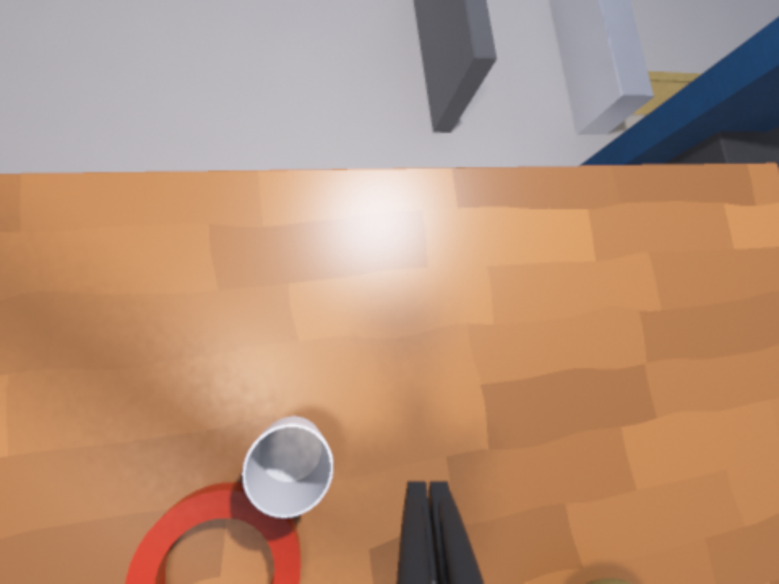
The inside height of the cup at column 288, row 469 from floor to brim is 72 mm.
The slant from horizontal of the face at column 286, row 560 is 0°.
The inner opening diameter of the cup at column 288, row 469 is 51 mm.
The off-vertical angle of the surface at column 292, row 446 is 90°.
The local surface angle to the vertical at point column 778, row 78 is 0°.
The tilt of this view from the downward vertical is 16°.
